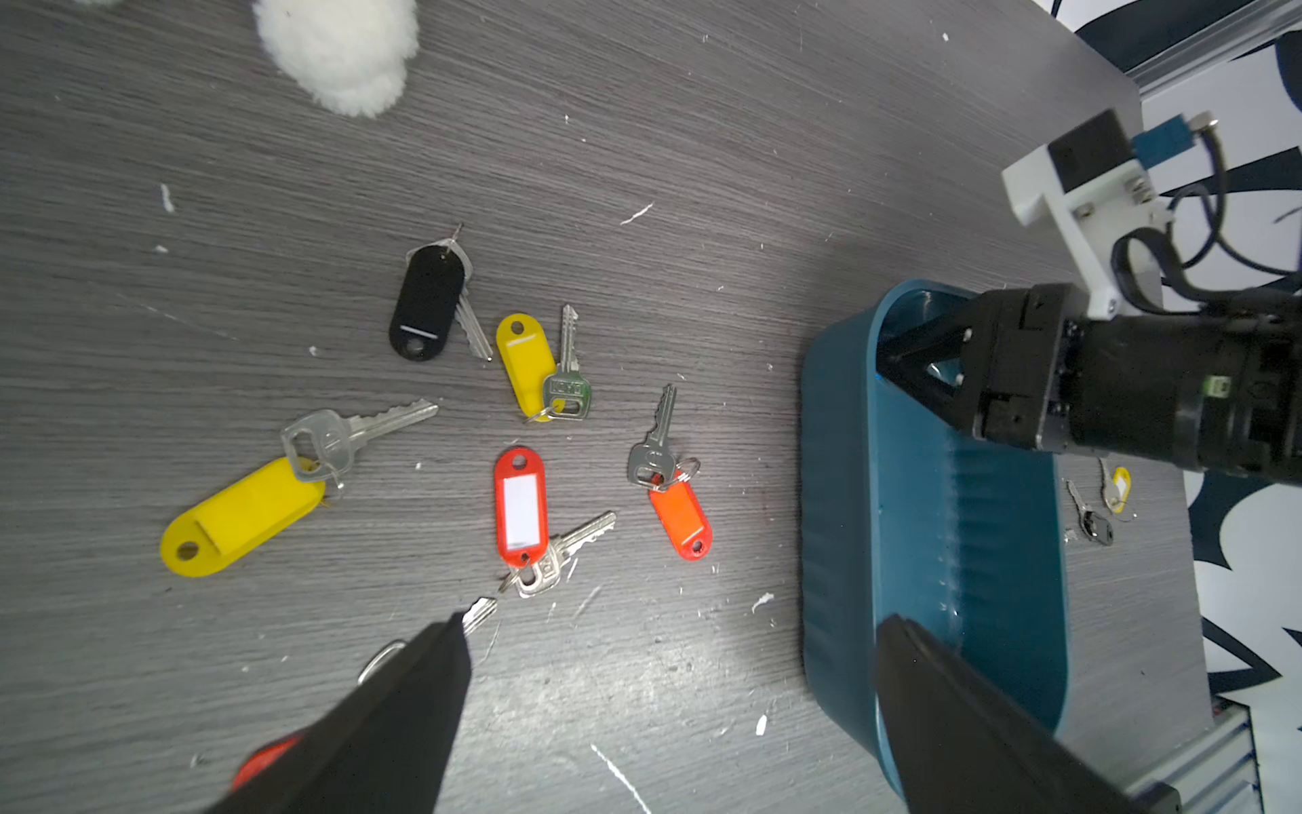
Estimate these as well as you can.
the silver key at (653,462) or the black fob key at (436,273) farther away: The silver key.
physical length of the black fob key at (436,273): 1.9 inches.
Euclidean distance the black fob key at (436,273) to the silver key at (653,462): 5.2 inches.
